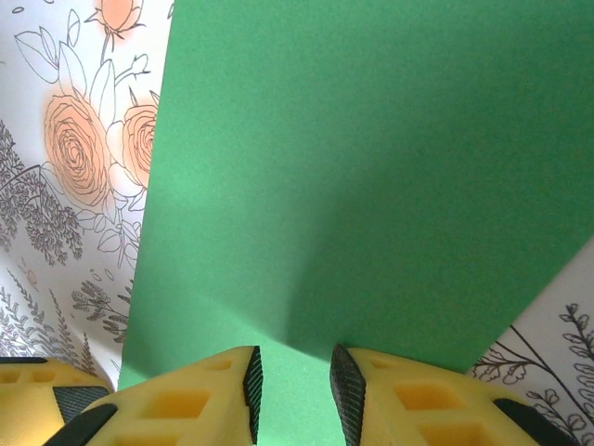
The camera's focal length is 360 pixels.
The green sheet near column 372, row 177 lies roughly 0.05m from the fingertips.
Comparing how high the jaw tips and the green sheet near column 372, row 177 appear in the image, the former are lower.
